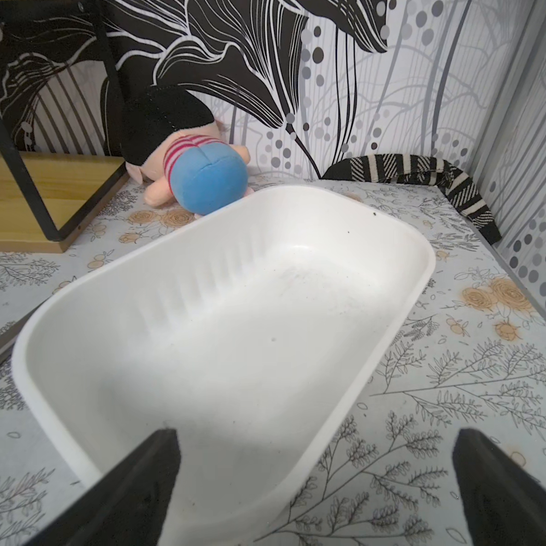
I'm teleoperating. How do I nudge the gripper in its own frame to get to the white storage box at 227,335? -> left 7.0 cm, down 6.0 cm, forward 12.8 cm
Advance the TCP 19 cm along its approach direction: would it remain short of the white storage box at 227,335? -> no
